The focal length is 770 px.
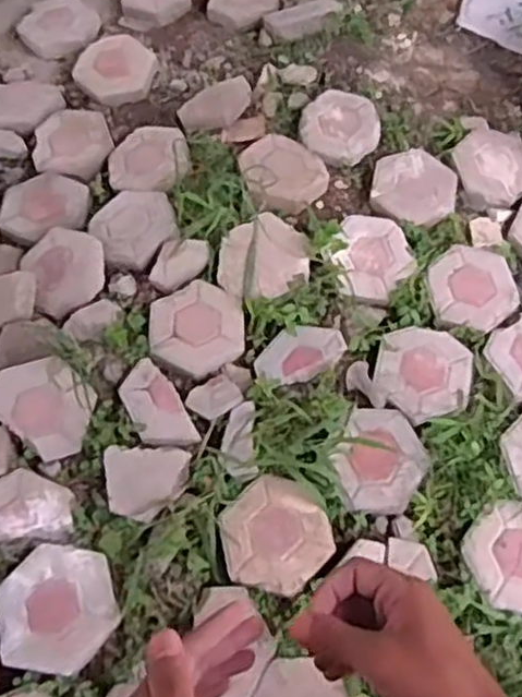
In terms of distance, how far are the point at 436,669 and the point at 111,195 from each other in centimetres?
149.5

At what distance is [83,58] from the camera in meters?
1.98

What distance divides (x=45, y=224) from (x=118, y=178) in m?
0.21

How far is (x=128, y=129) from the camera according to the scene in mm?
1953

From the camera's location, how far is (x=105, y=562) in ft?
4.81

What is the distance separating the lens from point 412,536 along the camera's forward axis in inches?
58.48

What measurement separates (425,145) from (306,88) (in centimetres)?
34.1

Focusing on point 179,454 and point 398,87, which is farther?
point 398,87

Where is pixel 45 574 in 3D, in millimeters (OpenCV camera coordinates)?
(-372, 386, 1439)

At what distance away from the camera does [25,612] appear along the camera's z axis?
141.2cm

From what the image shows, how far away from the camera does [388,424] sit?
1.55m

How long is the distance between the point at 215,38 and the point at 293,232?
736 millimetres

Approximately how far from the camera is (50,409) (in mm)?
1552

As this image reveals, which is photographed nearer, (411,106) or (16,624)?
(16,624)

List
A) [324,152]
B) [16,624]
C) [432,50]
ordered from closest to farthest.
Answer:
[16,624] < [324,152] < [432,50]

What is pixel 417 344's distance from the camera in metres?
1.60

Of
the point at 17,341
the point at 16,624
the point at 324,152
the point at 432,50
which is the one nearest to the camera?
the point at 16,624

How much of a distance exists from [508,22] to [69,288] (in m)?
1.35

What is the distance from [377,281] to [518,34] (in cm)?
89.7

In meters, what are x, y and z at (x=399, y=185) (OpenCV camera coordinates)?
(0.320, -0.375, 1.744)

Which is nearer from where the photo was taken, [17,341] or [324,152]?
[17,341]

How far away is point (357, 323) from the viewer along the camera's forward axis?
1631 millimetres

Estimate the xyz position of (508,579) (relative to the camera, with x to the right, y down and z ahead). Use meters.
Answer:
(0.447, 0.413, 1.423)
